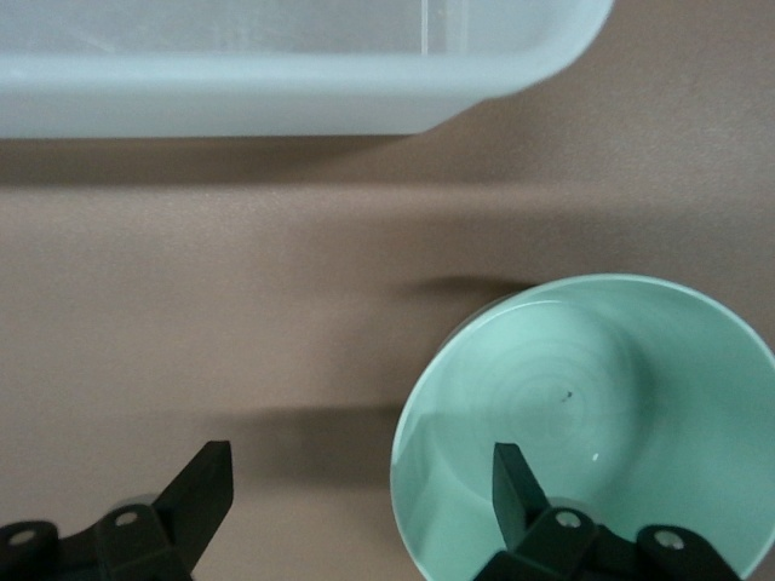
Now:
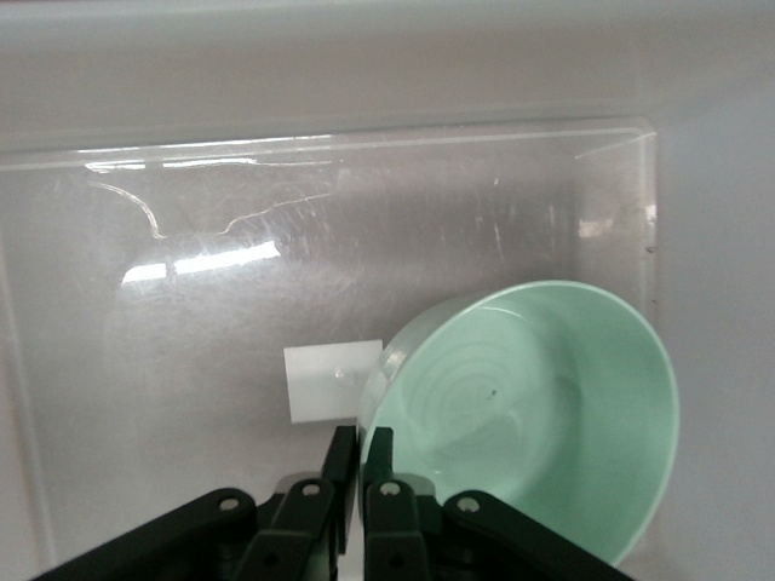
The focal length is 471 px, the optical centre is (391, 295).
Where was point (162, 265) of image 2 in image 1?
out of view
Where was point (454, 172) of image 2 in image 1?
out of view
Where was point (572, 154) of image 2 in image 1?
out of view
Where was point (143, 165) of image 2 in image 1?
out of view
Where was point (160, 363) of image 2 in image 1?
out of view
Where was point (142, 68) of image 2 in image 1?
out of view
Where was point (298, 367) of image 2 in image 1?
out of view
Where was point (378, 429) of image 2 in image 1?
on the gripper
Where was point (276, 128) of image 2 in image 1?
out of view
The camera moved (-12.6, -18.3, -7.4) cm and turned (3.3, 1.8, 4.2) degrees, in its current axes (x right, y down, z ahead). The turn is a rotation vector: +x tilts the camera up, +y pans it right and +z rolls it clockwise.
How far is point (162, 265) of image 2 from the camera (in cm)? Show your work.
Same point in image 1: out of view, so can't triangulate
Depth ≈ 20.7 cm
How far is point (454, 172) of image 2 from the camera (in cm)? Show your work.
Same point in image 1: out of view, so can't triangulate
Depth ≈ 21.0 cm
